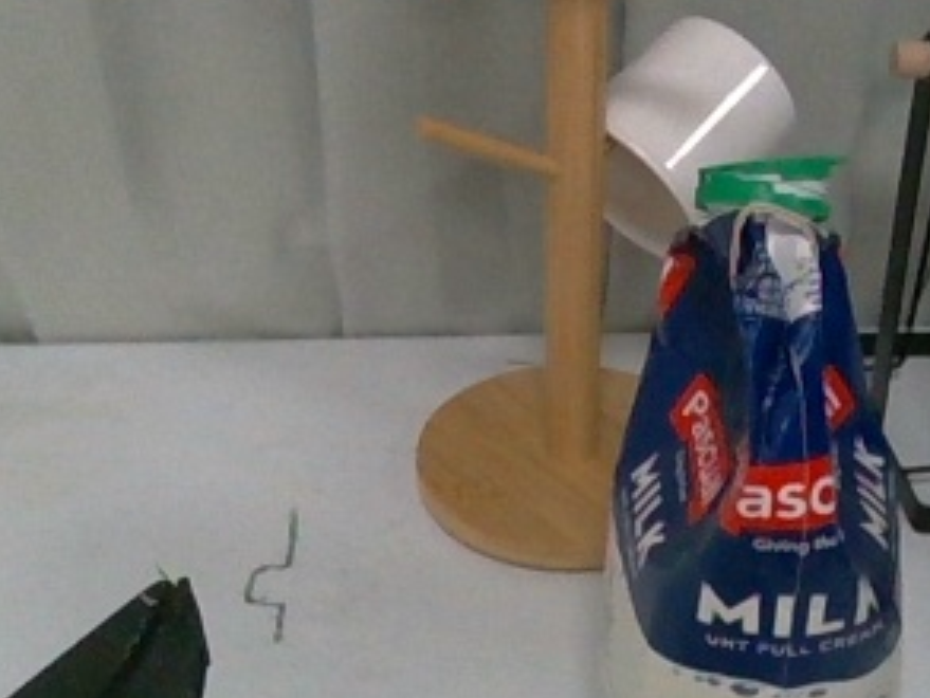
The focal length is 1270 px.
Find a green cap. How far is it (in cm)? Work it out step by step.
Pixel: (791, 182)
Opposite edges: (699, 188), (826, 188)
Size in the image = 826 - 699 = 127 px
Actual size ≈ 2.8 cm
Distance = focal length * actual size / size in the image = 1270 * 2.8 / 127 = 28.0 cm
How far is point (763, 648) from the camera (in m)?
0.278
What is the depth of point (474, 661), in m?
0.435
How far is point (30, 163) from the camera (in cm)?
52.6
